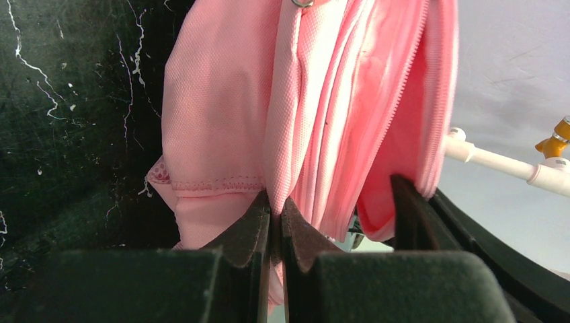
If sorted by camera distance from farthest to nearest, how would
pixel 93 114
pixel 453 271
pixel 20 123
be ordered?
1. pixel 93 114
2. pixel 20 123
3. pixel 453 271

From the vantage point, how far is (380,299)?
0.100 ft

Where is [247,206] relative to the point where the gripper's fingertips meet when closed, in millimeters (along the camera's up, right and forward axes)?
(-4, -14, -2)

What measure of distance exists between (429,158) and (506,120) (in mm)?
574

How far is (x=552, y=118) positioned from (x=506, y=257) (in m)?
0.57

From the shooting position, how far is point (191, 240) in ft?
0.48

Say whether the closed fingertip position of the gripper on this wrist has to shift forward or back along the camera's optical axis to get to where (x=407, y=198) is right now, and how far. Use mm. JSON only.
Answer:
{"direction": "forward", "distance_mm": 45}

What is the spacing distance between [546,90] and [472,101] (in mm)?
117

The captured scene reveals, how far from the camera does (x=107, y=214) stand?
0.496ft

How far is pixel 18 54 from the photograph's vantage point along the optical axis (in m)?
0.10

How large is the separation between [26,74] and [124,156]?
54mm

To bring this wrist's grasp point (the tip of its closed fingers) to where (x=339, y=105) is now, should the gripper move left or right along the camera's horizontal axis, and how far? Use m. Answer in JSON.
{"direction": "right", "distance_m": 0.032}

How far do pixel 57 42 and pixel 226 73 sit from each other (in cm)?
6.3

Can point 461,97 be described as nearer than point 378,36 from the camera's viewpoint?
No

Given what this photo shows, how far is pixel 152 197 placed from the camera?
6.81 inches

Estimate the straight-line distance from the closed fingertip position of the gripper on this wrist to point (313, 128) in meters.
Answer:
0.04

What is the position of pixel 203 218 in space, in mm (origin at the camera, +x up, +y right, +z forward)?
(-27, -38, 146)

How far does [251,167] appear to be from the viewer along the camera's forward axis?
0.459 ft

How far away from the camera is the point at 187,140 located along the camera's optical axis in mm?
135

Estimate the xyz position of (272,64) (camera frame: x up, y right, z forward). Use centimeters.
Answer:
(4.3, -0.3, 12.4)

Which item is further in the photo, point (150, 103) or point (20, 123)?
point (150, 103)

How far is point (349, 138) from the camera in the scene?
158 mm

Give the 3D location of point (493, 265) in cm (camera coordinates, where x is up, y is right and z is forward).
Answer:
(-5.6, 11.9, 16.0)

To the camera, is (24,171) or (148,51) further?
(148,51)

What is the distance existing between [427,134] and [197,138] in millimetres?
121

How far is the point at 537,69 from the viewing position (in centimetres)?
53.1

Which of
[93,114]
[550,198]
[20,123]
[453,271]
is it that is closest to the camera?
[453,271]
